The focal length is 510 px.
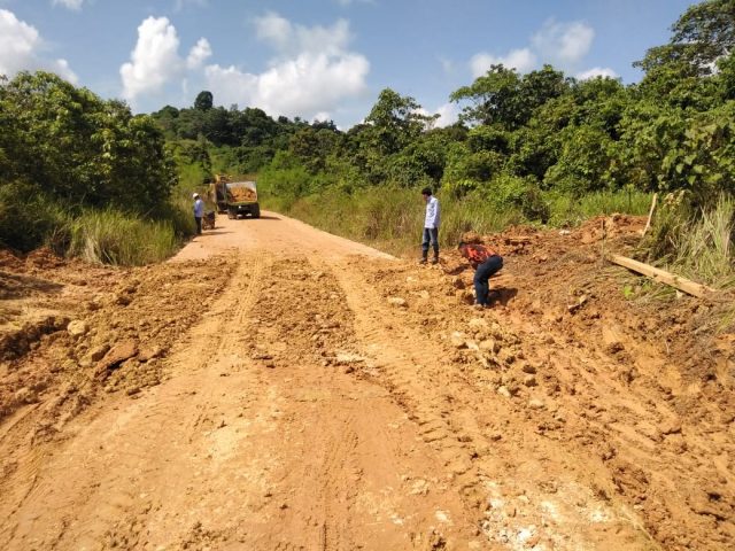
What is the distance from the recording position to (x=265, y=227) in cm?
2127

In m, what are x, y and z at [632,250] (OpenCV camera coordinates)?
(3.68, -0.34, 7.12)

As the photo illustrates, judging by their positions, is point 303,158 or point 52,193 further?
point 303,158

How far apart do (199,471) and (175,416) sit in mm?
862

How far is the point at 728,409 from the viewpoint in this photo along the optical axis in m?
4.37

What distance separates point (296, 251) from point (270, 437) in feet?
30.6

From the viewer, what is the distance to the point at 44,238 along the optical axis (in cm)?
1084

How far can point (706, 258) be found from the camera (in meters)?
6.07

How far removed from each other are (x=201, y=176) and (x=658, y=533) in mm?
40742

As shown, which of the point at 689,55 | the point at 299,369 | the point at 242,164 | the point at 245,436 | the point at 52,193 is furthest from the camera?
the point at 242,164

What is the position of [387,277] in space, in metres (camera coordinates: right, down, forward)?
(0.37, 0.03, 9.36)

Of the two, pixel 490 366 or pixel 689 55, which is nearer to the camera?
pixel 490 366

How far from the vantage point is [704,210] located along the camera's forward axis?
661 cm

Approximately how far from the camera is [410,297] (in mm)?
7855

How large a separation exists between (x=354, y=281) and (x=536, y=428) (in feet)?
17.3

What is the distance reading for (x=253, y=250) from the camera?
13.2 meters

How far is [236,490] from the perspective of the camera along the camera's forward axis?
10.8 feet

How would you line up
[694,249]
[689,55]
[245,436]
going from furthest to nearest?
[689,55]
[694,249]
[245,436]

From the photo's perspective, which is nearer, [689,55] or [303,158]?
[689,55]

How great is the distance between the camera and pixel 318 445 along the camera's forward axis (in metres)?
3.79

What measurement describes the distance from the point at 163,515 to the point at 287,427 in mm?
1139

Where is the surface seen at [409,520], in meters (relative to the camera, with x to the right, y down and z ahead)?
(0.25, 1.47, 3.08)

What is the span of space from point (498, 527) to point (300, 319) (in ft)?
13.3
